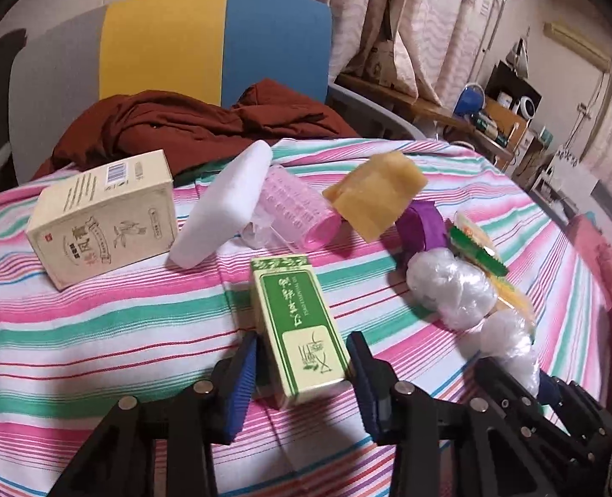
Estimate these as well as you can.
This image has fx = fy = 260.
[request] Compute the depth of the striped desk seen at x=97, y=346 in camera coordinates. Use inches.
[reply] Approximately 3.9 in.
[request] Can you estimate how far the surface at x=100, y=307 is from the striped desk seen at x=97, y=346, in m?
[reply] Just about 0.025 m.
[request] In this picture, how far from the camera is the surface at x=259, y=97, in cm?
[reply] It's about 47.4 cm away.
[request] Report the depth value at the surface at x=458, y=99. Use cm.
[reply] About 130.5 cm.
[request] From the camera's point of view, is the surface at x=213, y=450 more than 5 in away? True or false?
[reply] False
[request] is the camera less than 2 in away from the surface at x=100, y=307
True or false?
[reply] False
